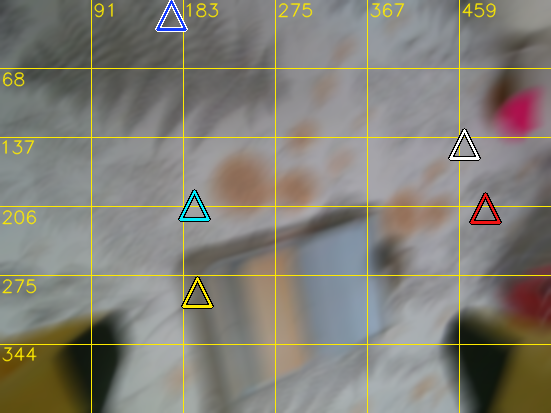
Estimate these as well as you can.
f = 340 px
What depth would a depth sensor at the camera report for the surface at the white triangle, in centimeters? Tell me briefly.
31.8 centimeters or so.
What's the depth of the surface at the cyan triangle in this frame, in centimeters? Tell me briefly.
21.5 centimeters, roughly.
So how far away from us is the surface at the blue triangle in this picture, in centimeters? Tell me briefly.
Maybe 20.4 centimeters.
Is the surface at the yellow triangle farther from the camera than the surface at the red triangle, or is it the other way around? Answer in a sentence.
The surface at the red triangle is deeper.
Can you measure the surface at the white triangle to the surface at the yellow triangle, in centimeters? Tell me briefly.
Roughly 27.6 centimeters in a straight line.
